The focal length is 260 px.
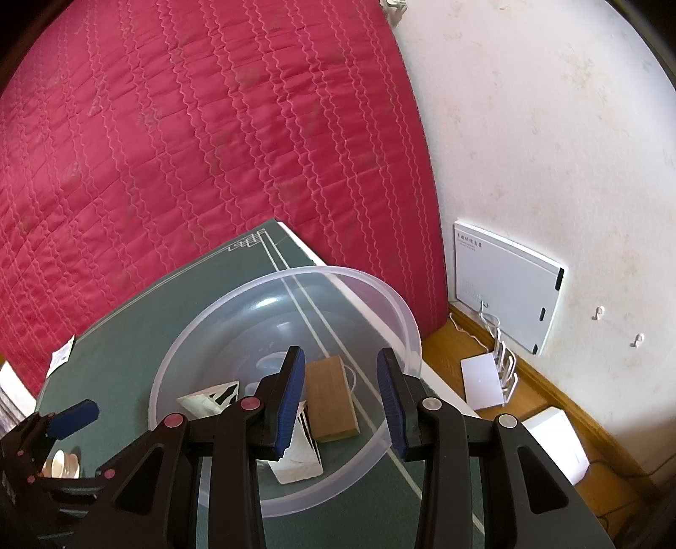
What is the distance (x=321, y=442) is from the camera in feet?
0.470

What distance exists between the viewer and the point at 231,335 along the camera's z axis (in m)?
0.250

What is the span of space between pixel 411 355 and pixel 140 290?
2.081 ft

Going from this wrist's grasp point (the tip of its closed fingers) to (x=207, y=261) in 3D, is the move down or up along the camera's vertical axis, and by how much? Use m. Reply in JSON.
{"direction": "up", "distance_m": 0.085}

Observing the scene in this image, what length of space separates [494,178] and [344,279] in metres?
0.572

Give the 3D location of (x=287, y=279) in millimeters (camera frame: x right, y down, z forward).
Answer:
(-53, -6, 265)

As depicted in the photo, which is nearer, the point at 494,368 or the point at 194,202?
the point at 194,202

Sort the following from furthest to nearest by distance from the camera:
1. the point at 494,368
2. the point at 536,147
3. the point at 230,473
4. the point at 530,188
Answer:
1. the point at 494,368
2. the point at 530,188
3. the point at 536,147
4. the point at 230,473

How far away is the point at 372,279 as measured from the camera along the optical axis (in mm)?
213

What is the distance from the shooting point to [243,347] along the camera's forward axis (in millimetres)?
239

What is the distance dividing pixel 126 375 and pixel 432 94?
2.969 feet

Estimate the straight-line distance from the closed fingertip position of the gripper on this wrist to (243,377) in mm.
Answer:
124

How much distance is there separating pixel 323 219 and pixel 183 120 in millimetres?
422

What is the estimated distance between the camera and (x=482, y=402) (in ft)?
2.350

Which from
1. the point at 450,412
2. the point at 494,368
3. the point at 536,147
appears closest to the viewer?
the point at 450,412

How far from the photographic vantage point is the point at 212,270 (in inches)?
16.79

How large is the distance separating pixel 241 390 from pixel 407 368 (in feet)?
0.457

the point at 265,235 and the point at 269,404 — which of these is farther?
the point at 265,235

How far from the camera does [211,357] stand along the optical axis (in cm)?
23.1

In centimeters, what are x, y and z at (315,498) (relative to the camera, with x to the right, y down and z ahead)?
(-1.1, 9.8, 9.0)

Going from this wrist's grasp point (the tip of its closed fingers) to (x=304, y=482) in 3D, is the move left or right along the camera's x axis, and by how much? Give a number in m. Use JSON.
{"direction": "left", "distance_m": 0.022}

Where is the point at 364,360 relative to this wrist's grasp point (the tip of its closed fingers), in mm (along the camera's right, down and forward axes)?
(18, 21, 64)

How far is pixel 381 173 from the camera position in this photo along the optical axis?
64.5 cm

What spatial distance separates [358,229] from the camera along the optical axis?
68.1cm

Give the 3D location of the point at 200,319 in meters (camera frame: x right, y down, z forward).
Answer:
(-0.141, 0.035, 0.238)

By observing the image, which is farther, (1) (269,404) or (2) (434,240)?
(2) (434,240)

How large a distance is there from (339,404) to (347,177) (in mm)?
579
